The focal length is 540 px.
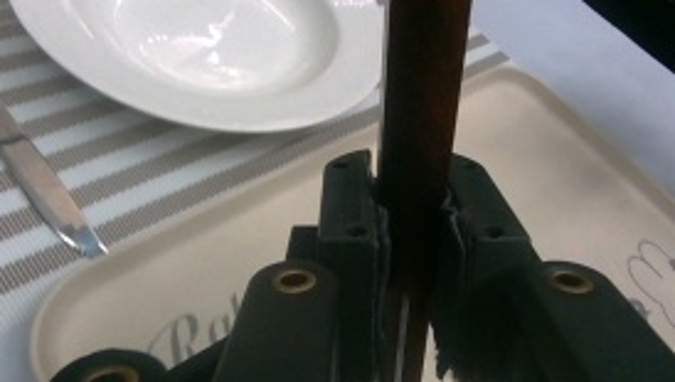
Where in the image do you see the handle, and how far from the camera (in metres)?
(422, 80), 0.079 metres

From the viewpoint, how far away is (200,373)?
0.067 metres

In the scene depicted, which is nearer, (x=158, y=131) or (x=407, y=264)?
(x=407, y=264)

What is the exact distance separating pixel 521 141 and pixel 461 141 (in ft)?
0.175

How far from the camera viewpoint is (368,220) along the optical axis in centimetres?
8.2

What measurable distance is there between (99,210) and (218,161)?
6.3 cm

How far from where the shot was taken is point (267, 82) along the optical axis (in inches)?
12.44

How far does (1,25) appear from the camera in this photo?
0.935 feet

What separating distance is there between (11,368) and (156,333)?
5.1cm

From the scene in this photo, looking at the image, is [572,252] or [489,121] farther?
[489,121]

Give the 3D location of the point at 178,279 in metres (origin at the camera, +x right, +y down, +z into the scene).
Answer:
(-0.069, 0.038, 0.235)

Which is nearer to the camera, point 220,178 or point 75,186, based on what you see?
point 75,186

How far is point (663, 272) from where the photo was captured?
13.55 inches

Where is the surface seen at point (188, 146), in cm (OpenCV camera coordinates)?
(-7.7, -2.3, 28.0)

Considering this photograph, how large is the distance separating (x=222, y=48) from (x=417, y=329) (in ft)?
0.876

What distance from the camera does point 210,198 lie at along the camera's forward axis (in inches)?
10.49

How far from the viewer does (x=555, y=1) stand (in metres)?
0.543

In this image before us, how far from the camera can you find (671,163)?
43.2cm
